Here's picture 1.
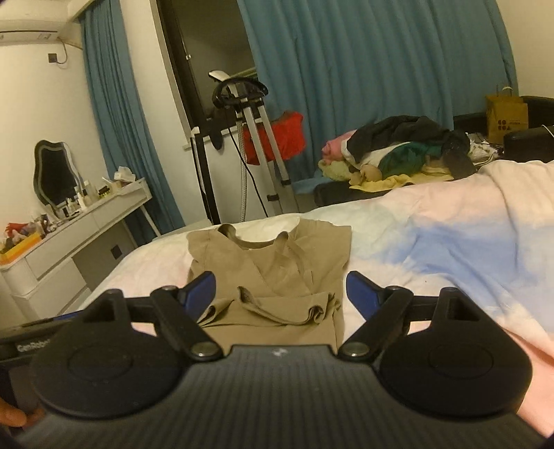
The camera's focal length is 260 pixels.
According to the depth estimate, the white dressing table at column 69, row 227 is 38.3 inches from the camera.
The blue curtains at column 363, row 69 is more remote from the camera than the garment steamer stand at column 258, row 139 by 9.1 inches.
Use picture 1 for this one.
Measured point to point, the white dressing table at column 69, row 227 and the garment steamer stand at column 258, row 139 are 41.3 inches apart.
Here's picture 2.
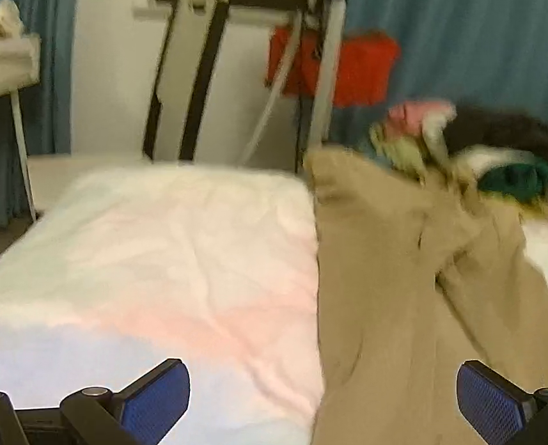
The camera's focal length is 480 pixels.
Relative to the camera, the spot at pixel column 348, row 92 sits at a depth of 48.2 inches.
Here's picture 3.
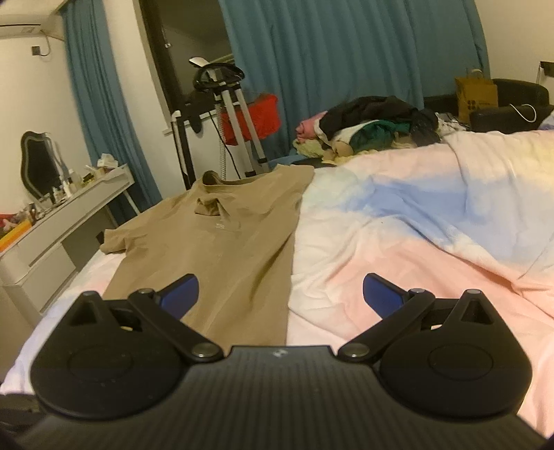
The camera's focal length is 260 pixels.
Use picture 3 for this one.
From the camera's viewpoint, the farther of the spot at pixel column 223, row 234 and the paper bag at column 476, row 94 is the paper bag at column 476, row 94.
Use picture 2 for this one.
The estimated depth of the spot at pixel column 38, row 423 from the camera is 3.3 inches.
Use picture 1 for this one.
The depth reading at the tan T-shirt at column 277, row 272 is 14.8 inches.
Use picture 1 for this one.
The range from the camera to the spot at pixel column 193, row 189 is 71.2 inches.
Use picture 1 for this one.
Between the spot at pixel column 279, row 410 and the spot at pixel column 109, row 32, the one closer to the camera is the spot at pixel column 279, row 410.
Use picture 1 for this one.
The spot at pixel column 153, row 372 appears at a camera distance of 1.7 inches.
